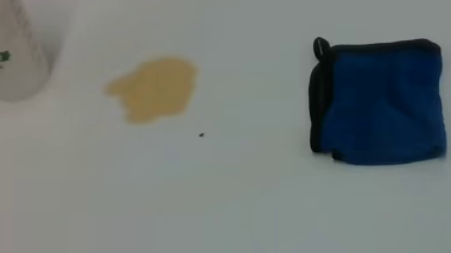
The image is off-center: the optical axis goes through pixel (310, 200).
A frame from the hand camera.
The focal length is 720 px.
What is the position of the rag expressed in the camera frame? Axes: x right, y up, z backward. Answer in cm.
[5.7, 8.1, -59.4]
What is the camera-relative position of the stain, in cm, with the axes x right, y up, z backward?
[-14.0, 10.0, -64.5]
